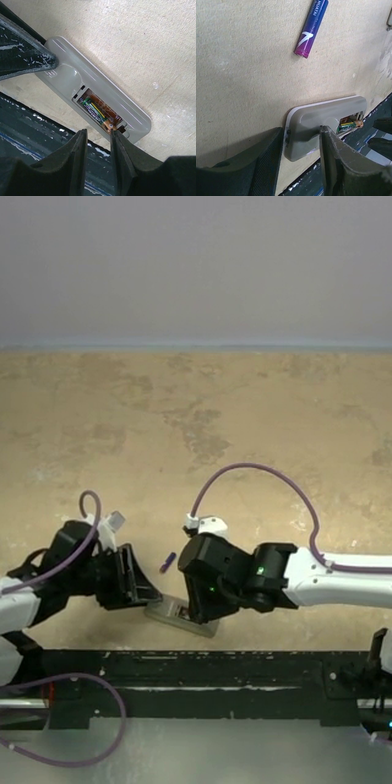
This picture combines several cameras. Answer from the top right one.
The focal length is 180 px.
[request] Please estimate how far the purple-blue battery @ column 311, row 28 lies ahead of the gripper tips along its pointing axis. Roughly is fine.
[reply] 4 centimeters
